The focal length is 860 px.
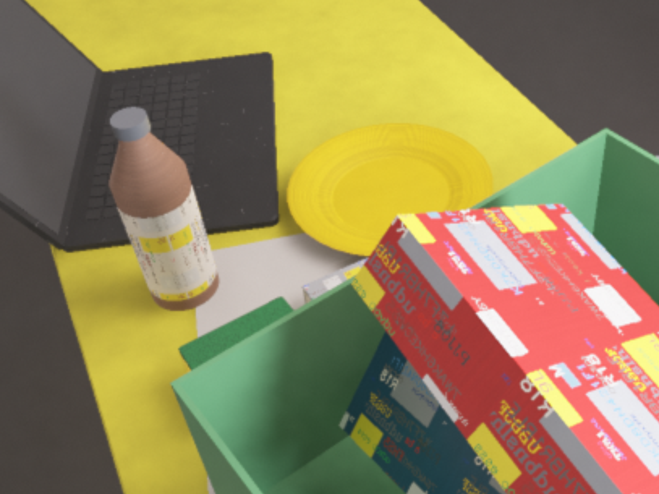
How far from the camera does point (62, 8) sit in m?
1.319

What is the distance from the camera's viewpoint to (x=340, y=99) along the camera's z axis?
107.1cm

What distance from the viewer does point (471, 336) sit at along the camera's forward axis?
44.9cm

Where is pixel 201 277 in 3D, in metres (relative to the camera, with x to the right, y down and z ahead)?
(-0.120, 0.029, 0.824)

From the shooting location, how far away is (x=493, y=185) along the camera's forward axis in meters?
0.892

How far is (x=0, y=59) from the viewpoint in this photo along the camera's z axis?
3.219 ft

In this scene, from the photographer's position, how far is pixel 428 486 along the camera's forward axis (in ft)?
1.818

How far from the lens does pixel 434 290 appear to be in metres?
0.465

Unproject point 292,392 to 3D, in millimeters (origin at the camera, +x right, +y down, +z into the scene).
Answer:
(-27, 106, 632)

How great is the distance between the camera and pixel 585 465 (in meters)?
0.405

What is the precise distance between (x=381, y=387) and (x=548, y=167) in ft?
0.714

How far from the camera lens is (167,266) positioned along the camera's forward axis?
2.616 ft

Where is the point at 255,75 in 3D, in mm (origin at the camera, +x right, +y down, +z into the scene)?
(-94, -217, 1109)
